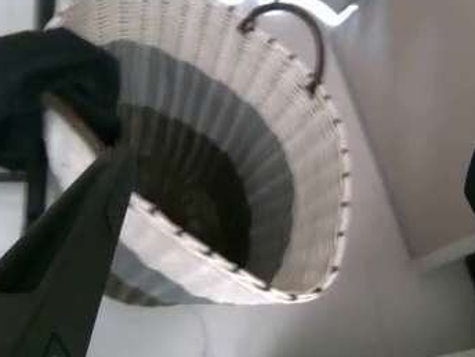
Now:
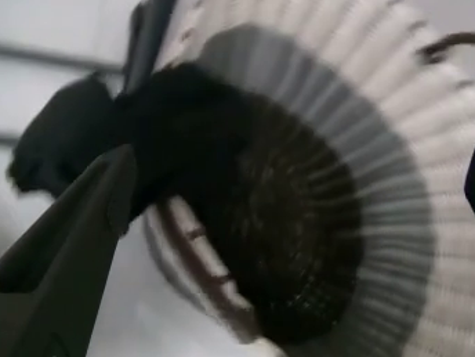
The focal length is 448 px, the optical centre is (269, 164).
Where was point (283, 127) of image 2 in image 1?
[170, 133]
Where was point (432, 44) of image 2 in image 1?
[245, 19]
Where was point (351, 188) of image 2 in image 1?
[234, 171]
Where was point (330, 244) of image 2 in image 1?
[229, 224]
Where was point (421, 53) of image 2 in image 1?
[240, 27]
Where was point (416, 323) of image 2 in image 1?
[291, 237]
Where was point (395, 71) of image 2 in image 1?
[230, 48]
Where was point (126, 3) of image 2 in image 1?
hidden
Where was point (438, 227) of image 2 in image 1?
[292, 163]
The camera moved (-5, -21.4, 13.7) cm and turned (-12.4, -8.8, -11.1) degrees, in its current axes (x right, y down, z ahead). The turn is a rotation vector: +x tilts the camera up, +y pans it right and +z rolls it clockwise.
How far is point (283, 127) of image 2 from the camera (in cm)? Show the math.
Same point in image 1: (170, 133)
Lens distortion: small
Corrected for the turn = (170, 133) rotated by (12.4, 8.8, 11.1) degrees = (255, 22)
Parallax in y = 22 - 127 = -105 px
Pixels from centre = 22 - 164 = -142 px
Depth = (focal length × move down - pixels from centre × move ahead) / parallax = (448 × (-21.4) - (-142) × 13.7) / (-105) = (-9587.2 - (-1945.4)) / (-105) = -7641.8 / (-105) = 72.8 cm
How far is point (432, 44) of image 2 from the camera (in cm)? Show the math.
Same point in image 1: (245, 19)
Lens distortion: small
Corrected for the turn = (245, 19) rotated by (12.4, 8.8, 11.1) degrees = (357, -95)
Parallax in y = -95 - 44 = -139 px
Pixels from centre = -95 - 164 = -259 px
Depth = (focal length × move down - pixels from centre × move ahead) / parallax = (448 × (-21.4) - (-259) × 13.7) / (-139) = (-9587.2 - (-3548.3)) / (-139) = -6038.9 / (-139) = 43.4 cm
